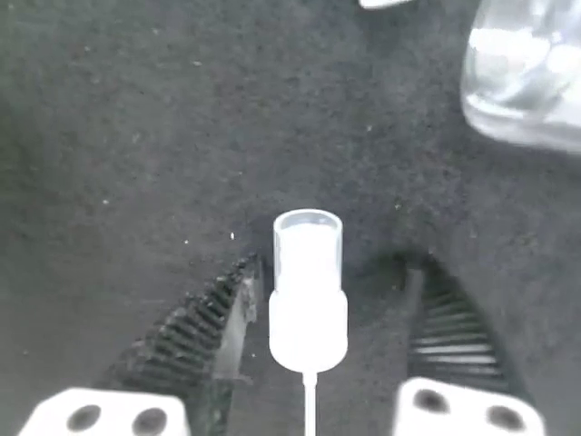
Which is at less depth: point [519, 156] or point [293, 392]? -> point [519, 156]
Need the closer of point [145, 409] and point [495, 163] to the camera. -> point [145, 409]
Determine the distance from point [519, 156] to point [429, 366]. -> 2.4 inches
